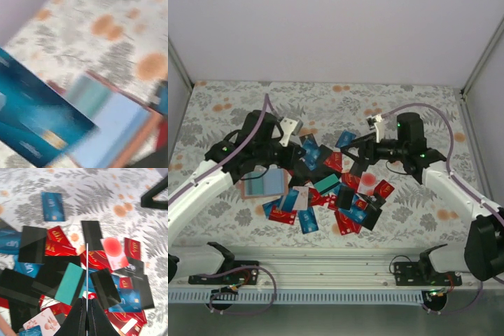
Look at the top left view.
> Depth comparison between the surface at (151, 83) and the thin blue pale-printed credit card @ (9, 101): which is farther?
surface at (151, 83)
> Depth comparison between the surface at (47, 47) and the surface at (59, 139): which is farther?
surface at (47, 47)
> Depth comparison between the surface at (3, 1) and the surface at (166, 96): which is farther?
surface at (3, 1)
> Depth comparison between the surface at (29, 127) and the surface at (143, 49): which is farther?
surface at (143, 49)
